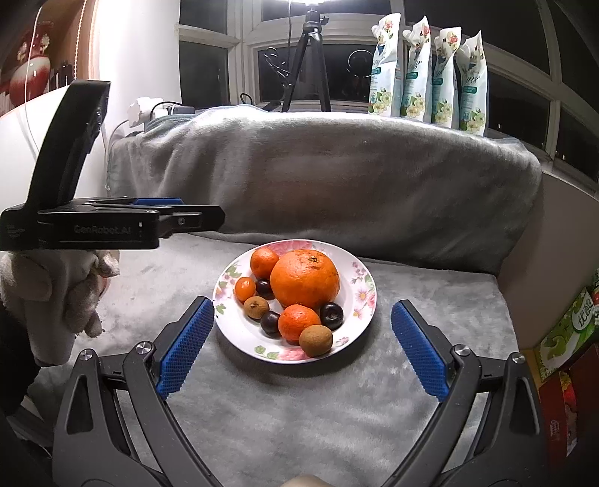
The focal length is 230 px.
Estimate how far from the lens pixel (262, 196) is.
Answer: 31.9 cm
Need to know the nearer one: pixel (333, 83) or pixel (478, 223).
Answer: Pixel (478, 223)
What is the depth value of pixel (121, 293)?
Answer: 26.6 cm
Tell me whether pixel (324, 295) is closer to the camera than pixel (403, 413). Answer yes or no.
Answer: No
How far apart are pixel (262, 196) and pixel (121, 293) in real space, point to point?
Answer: 26.8 cm
